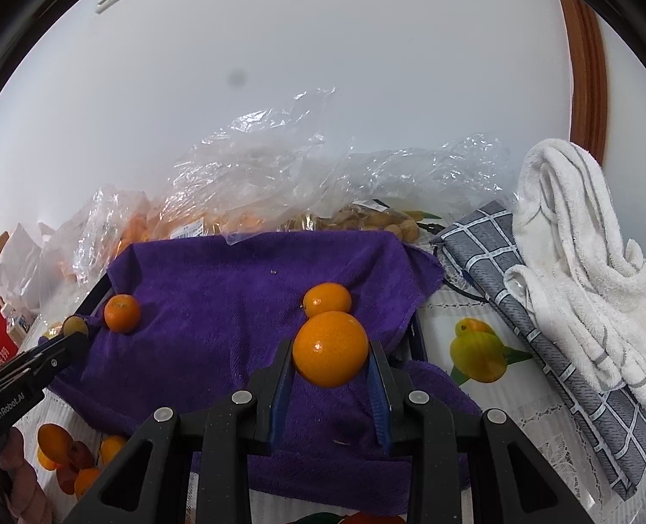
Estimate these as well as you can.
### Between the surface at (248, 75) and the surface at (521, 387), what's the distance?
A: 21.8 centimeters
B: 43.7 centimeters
B

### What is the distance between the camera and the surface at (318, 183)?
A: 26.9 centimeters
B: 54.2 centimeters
A

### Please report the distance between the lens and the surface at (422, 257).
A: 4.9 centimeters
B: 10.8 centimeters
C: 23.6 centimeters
C

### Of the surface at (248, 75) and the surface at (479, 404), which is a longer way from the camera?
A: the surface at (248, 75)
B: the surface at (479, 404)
A

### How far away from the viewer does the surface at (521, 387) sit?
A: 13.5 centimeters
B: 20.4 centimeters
A

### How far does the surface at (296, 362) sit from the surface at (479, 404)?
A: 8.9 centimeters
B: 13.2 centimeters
B

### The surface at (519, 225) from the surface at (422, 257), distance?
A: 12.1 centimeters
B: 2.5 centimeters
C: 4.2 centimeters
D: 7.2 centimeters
A

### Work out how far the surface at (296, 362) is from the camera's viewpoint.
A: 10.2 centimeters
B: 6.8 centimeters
A

